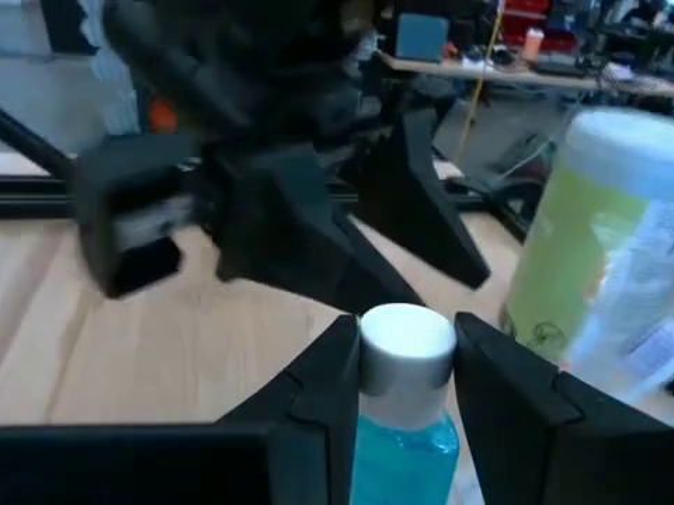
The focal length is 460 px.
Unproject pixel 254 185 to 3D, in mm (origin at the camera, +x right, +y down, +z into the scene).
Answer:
(-25, -21, 143)

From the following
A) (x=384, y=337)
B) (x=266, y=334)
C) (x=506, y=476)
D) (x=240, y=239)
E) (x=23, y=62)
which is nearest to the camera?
(x=506, y=476)

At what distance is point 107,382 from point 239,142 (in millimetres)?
264

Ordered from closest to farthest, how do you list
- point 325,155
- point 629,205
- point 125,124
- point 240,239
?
point 240,239, point 325,155, point 629,205, point 125,124

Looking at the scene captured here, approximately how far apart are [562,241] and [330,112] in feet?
0.702

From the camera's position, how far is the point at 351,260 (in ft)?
0.491

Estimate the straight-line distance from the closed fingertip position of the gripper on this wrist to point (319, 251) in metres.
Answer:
0.055

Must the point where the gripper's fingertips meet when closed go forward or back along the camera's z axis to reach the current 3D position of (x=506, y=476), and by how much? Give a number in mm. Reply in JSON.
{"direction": "back", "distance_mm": 37}

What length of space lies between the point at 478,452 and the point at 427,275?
422mm

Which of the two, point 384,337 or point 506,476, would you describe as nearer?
point 506,476

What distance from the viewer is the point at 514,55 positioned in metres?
2.467

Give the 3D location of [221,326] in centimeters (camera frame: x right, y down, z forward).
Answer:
(-10.1, 6.4, 40.2)

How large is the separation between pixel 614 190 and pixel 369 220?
171mm

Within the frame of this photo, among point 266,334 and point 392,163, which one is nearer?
point 392,163

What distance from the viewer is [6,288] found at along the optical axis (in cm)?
41.6

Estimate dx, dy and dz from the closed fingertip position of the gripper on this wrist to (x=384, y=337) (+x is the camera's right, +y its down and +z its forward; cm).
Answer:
(-0.6, -0.1, -1.3)

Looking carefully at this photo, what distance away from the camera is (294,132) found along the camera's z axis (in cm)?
18.1

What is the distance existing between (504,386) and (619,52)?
4.738 meters

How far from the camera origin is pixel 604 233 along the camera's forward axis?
29.0cm

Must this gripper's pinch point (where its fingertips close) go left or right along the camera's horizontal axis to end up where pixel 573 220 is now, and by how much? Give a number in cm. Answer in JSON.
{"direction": "right", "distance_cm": 14.6}

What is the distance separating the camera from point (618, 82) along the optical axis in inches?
92.09

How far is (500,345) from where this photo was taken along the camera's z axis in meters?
0.084

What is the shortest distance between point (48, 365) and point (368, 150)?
302 mm

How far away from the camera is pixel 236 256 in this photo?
0.537ft

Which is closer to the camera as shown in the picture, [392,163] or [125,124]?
[392,163]

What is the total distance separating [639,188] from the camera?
0.267m

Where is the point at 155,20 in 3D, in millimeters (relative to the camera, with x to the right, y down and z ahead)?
(-75, -96, 190)
